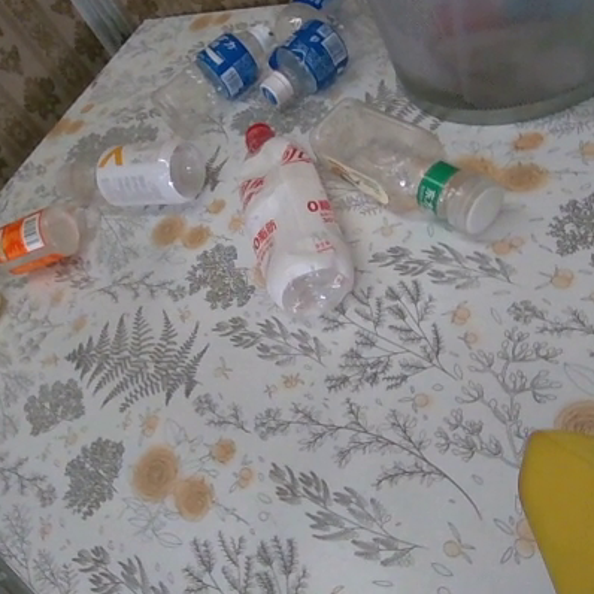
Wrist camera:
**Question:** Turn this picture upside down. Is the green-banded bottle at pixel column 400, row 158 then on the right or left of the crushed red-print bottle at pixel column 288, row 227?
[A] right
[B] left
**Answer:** B

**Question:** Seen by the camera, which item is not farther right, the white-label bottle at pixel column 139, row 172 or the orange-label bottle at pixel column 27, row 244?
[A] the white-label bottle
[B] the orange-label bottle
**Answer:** B

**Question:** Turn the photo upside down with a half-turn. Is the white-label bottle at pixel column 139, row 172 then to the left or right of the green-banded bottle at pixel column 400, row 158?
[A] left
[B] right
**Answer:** B

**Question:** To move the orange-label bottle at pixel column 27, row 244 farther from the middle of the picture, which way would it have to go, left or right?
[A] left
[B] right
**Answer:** A

